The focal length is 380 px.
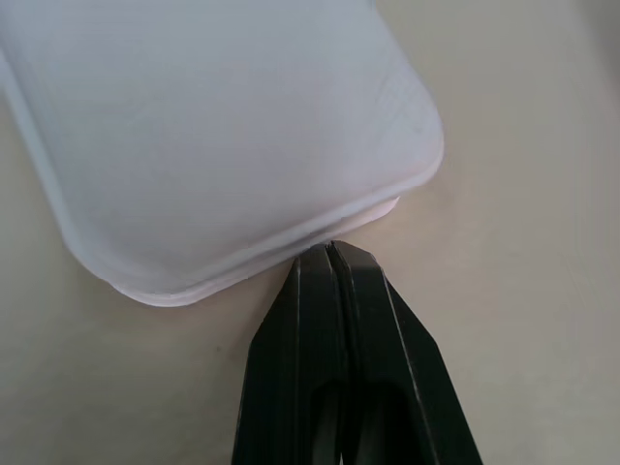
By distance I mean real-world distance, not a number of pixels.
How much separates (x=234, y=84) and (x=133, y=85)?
2.3cm

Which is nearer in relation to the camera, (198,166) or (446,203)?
(198,166)

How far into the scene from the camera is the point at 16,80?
3.38 inches

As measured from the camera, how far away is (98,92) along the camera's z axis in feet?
0.27

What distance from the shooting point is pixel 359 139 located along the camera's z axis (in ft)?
0.30

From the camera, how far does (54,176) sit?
0.258ft

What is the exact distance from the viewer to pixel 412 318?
0.07 metres

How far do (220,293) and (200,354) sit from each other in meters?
0.01

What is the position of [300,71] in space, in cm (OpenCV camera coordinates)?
(-0.1, -4.0, 9.5)

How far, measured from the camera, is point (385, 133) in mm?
93

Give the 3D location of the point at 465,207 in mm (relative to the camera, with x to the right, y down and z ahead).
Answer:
(49, -7, 116)

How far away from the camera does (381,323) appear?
0.205 ft

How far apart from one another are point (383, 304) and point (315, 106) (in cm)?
5.1

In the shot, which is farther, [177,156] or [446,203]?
[446,203]

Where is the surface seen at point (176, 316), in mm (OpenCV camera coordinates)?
(-30, 20, 88)

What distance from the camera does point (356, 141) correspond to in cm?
9.0

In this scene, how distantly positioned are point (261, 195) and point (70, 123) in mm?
43

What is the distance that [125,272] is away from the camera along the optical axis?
7.4cm

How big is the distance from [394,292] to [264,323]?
24 mm

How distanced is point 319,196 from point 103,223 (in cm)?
4.5

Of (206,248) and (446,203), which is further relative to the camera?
(446,203)
